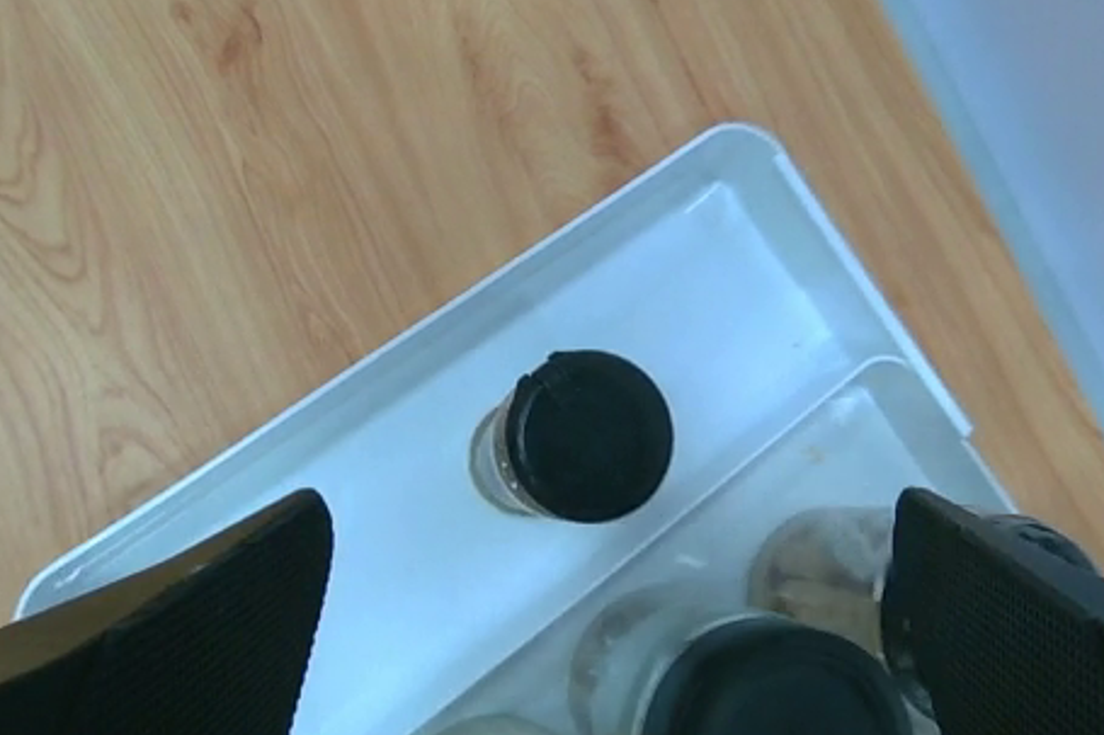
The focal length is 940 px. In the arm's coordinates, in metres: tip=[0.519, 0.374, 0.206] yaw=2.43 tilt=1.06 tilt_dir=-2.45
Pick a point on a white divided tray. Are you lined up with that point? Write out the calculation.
White divided tray: at (709, 272)
Where the gripper would land, going straight down: (468, 532)
Error right in the image ≈ 0.085 m
Error up in the image ≈ 0.096 m
Image right, in the arm's axes = (cos(yaw), sin(yaw)) = (cos(2.43), sin(2.43)) = (-0.757, 0.653)
Image up, in the arm's axes = (-sin(yaw), cos(yaw)) = (-0.653, -0.757)
Move = error right × image right + error up × image up = 0.085 × (-0.757, 0.653) + 0.096 × (-0.653, -0.757) = (-0.127, -0.017) m
Goal = tip + move = (0.519, 0.374) + (-0.127, -0.017) = (0.392, 0.357) m
Distance to move = √((-0.127)² + (-0.017)²) = 0.128 m
Lined up (within 0.02 m)? 0.128 ≥ 0.02, so no
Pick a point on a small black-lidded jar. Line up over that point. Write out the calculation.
Small black-lidded jar: at (573, 447)
Where the gripper would land, going straight down: (468, 532)
Error right in the image ≈ 0.011 m
Error up in the image ≈ 0.018 m
Image right, in the arm's axes = (cos(yaw), sin(yaw)) = (cos(2.43), sin(2.43)) = (-0.757, 0.653)
Image up, in the arm's axes = (-sin(yaw), cos(yaw)) = (-0.653, -0.757)
Move = error right × image right + error up × image up = 0.011 × (-0.757, 0.653) + 0.018 × (-0.653, -0.757) = (-0.020, -0.006) m
Goal = tip + move = (0.519, 0.374) + (-0.020, -0.006) = (0.499, 0.368) m
Distance to move = √((-0.020)² + (-0.006)²) = 0.021 m
Lined up before the move (within 0.02 m)? 0.021 ≥ 0.02, so no
